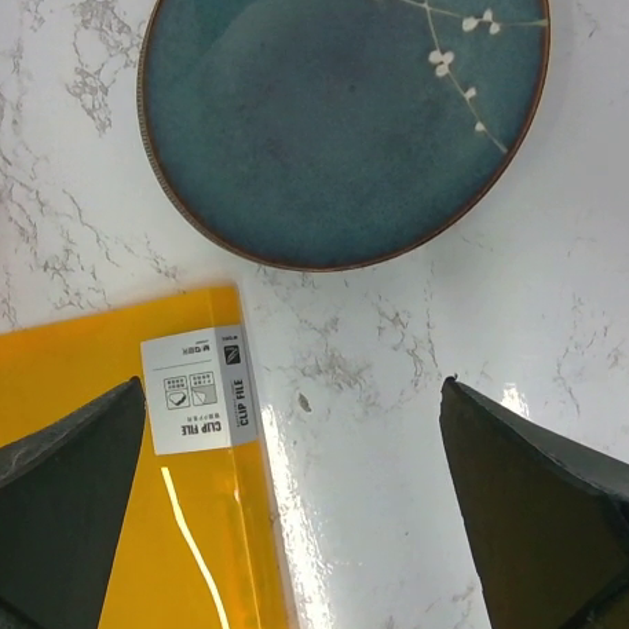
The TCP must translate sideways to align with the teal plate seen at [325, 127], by 0.7 in to the right.
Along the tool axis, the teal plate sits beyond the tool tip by 7.7 in.
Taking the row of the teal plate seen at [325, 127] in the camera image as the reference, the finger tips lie below it.
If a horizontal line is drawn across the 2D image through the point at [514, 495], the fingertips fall above it.
